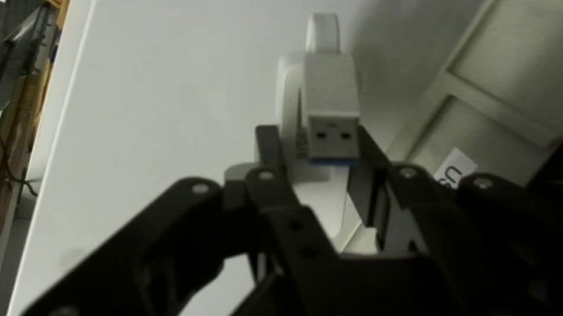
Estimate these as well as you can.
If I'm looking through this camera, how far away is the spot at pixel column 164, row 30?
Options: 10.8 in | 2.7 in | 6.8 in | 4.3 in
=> 6.8 in
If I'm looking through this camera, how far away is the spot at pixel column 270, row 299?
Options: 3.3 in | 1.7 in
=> 3.3 in
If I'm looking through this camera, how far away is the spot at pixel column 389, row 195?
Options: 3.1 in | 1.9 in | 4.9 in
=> 4.9 in
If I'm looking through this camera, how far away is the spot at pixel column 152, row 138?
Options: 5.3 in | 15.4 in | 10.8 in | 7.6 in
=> 7.6 in
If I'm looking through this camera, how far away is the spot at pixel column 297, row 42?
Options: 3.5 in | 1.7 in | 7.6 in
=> 7.6 in
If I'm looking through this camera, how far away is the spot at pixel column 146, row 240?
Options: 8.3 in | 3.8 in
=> 3.8 in
